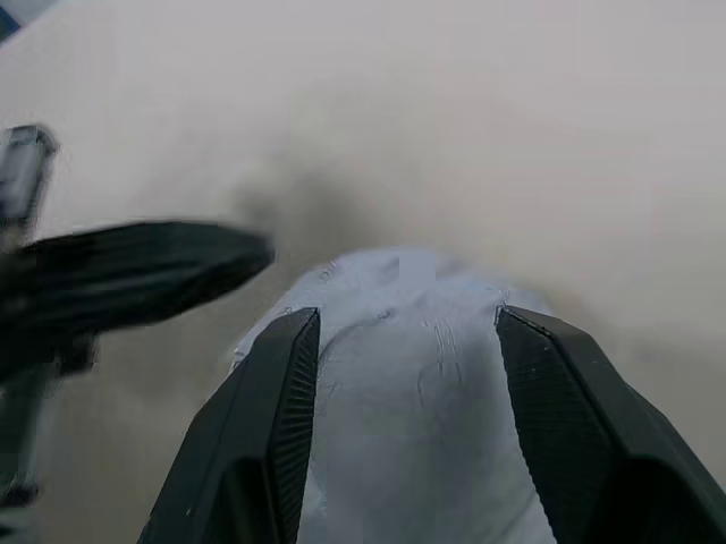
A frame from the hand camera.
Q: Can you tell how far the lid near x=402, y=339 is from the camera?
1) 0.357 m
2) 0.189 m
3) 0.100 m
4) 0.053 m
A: 3
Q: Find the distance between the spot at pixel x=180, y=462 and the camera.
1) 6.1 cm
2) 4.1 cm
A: 1
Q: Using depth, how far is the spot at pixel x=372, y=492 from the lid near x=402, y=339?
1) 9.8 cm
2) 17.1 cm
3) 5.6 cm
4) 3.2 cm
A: 4
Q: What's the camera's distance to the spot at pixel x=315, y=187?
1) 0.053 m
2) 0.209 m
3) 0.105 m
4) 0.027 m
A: 2
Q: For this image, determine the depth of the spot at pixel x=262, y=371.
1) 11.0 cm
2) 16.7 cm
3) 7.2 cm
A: 3
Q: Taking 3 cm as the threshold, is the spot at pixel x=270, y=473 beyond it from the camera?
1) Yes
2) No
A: 1
